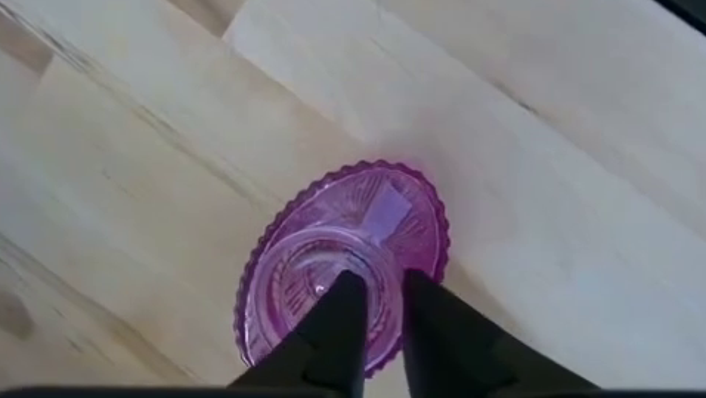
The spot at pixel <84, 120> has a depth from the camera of 19.5 centimeters.
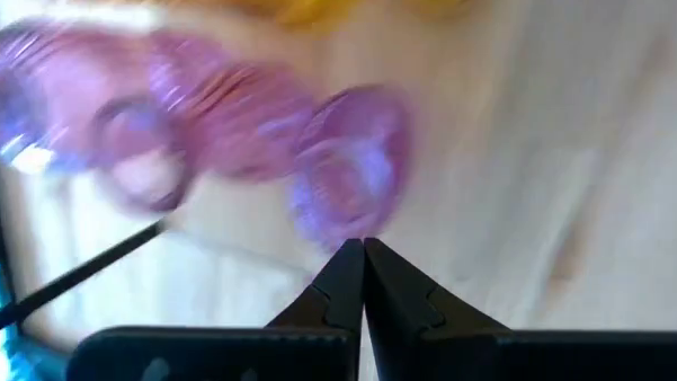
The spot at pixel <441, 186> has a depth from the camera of 24.4 centimeters.
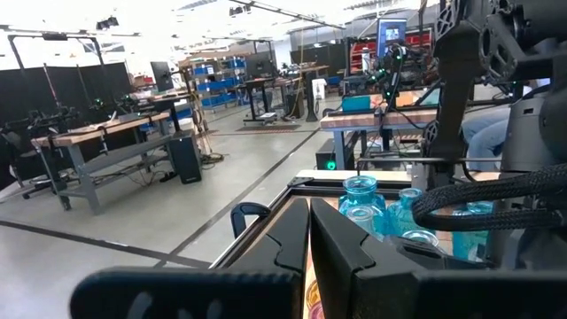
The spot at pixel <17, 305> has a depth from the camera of 181.2 centimeters.
